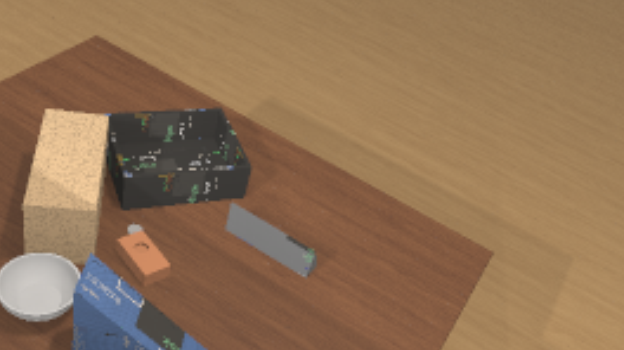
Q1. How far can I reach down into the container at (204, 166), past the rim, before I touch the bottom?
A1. 0.051 m

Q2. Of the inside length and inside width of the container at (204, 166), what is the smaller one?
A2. 0.123 m

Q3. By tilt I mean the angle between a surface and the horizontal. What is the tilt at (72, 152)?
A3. 0 degrees

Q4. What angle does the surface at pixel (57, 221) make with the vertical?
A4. 0 degrees

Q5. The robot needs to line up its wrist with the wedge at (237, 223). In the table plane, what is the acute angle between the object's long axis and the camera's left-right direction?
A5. 29 degrees

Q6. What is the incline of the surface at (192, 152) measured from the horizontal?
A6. 1 degree

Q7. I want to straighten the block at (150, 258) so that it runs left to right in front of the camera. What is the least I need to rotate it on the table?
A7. 49 degrees

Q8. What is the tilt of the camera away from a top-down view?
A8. 52 degrees

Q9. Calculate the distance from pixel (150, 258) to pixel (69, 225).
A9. 0.104 m

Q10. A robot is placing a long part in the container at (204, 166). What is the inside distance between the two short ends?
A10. 0.162 m

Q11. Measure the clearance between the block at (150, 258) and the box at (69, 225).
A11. 0.025 m

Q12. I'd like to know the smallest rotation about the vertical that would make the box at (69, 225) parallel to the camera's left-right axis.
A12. 83 degrees

